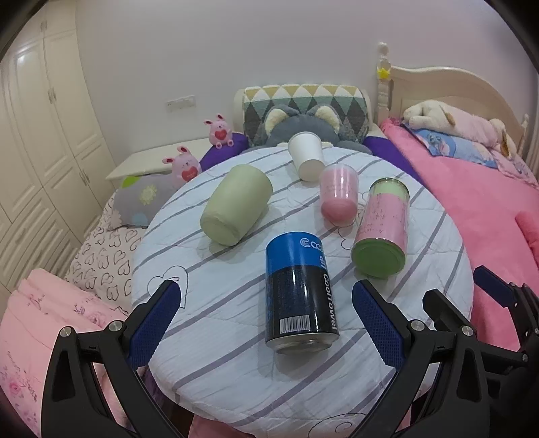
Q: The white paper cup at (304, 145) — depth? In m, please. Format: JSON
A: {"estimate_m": 0.365}
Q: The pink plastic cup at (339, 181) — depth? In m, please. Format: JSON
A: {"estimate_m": 0.267}
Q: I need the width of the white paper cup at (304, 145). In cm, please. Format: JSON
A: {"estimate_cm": 5.5}
